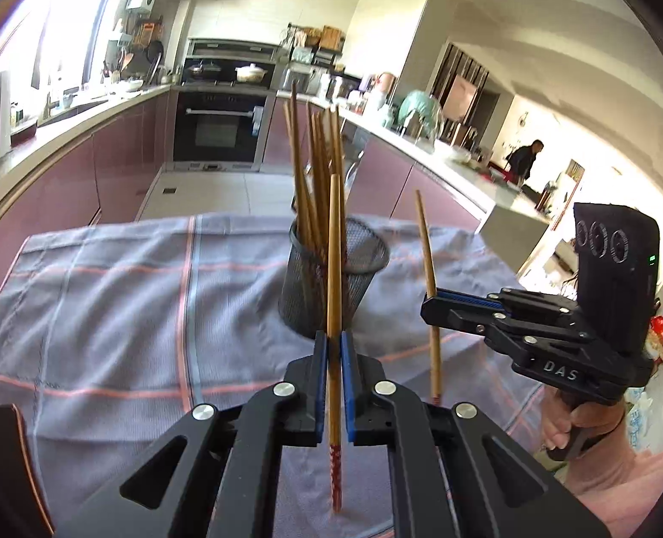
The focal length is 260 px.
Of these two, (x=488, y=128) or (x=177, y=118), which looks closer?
(x=177, y=118)

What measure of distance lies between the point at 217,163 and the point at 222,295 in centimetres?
222.0

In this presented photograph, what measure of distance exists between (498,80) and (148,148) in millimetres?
4774

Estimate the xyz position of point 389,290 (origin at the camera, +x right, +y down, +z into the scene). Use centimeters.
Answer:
(7.6, 2.9, 34.1)

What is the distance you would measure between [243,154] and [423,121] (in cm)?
152.1

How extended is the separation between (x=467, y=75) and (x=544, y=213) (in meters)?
2.380

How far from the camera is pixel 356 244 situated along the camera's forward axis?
0.869ft

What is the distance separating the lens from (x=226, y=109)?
1736mm

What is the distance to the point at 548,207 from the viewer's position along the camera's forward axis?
1.874 meters

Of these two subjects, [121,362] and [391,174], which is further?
[391,174]

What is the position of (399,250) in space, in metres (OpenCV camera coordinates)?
(0.111, -0.030, 0.421)

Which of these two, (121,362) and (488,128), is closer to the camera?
(121,362)

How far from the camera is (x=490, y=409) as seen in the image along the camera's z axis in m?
0.231

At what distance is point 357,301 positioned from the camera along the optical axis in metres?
0.237

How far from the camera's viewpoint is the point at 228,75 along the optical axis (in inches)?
68.03

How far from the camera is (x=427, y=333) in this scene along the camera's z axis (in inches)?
11.88

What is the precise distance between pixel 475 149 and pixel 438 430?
3.087m

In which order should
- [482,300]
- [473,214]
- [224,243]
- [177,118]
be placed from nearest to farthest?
1. [482,300]
2. [224,243]
3. [473,214]
4. [177,118]

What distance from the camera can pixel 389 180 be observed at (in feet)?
3.741

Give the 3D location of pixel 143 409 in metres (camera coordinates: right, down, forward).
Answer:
(-0.148, 0.110, 0.144)

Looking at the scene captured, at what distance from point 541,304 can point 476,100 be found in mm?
4490

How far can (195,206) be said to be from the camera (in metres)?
1.595

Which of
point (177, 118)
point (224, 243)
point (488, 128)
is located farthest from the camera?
point (488, 128)
